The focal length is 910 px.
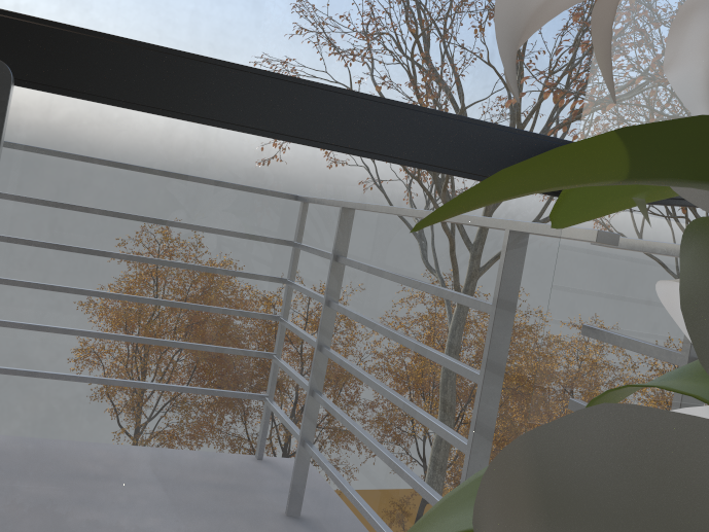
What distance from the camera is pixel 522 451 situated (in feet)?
0.72

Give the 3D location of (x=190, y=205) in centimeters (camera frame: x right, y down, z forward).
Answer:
(-65, -24, 367)

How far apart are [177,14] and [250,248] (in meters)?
0.99

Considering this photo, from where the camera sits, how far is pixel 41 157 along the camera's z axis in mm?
3432

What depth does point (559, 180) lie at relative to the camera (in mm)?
217

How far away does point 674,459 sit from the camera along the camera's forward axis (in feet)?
0.66

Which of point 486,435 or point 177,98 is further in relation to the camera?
point 486,435

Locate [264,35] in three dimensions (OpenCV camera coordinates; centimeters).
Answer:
(-38, -97, 380)

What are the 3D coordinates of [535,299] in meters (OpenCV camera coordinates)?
(0.82, 0.15, 4.12)

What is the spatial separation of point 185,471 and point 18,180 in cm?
406

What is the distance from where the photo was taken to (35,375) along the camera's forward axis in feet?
21.1

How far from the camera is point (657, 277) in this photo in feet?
12.0

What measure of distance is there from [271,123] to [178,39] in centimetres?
254

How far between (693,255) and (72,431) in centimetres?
343

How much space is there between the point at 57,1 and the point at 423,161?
2432 mm

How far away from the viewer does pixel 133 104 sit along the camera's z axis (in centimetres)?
125

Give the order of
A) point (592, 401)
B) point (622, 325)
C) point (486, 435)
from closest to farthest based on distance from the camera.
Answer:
point (592, 401), point (622, 325), point (486, 435)

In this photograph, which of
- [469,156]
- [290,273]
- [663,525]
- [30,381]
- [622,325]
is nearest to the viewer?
[663,525]

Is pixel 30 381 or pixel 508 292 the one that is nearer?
pixel 30 381

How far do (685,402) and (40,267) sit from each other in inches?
156

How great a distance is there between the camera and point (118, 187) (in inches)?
144

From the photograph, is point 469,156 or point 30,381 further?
point 30,381

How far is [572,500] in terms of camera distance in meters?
0.21
